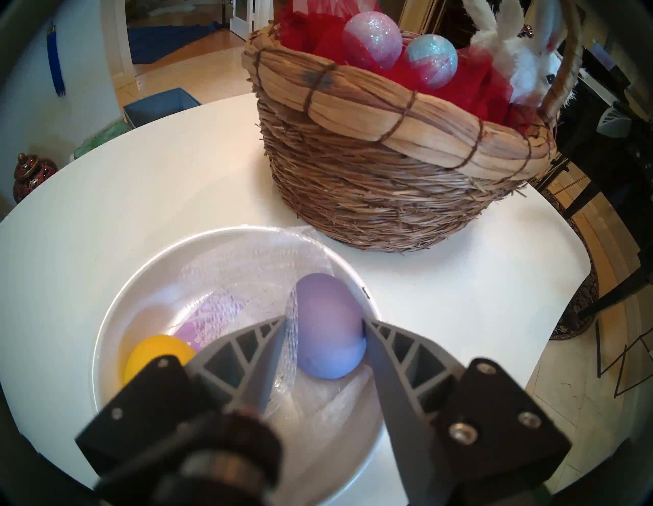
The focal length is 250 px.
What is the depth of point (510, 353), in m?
0.183
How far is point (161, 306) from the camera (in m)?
0.130
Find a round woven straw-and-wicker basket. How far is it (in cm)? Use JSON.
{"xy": [387, 175], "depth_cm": 13.4}
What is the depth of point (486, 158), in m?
0.110
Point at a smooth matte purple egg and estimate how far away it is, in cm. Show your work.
Pixel: (327, 327)
Endpoints: (330, 275), (332, 379)
Span in pixels = √((332 - 330)² + (379 - 275)²) = 104 px
Real span ≈ 5.5 cm
Distance = focal length · real span / span in pixels = 250 · 5.5 / 104 = 13.2 cm
